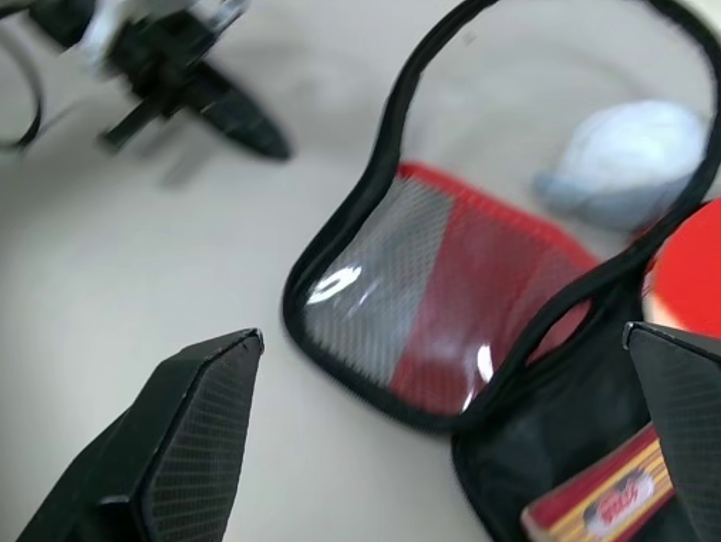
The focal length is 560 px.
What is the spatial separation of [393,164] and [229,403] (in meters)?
0.222

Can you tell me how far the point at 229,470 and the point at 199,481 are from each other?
1.4 cm

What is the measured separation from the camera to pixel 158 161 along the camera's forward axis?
364 millimetres

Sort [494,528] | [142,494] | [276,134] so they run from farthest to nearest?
[276,134]
[494,528]
[142,494]

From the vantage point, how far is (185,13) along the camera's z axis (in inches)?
12.15

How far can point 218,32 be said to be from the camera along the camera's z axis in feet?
1.040

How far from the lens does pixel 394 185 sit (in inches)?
12.41

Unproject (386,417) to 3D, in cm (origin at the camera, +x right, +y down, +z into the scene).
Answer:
(1.2, 6.9, 26.1)

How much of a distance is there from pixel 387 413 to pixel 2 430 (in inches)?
7.28

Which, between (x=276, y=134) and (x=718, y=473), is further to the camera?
(x=276, y=134)

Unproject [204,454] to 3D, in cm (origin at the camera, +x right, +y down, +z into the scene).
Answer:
(-2.1, 2.5, 7.5)

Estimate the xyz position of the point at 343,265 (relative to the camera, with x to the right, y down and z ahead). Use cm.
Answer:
(-0.9, -0.3, 29.6)

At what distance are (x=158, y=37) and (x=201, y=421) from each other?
281 millimetres

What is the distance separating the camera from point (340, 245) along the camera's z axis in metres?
0.296

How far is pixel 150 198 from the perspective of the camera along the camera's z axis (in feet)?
1.139

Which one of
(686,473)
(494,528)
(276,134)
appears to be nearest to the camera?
(686,473)

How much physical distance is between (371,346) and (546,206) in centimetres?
13.5

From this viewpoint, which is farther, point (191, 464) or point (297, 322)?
point (297, 322)

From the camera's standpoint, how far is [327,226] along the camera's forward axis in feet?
0.971

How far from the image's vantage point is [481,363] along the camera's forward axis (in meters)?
0.263

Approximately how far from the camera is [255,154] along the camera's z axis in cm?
35.7

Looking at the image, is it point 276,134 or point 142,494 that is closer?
point 142,494
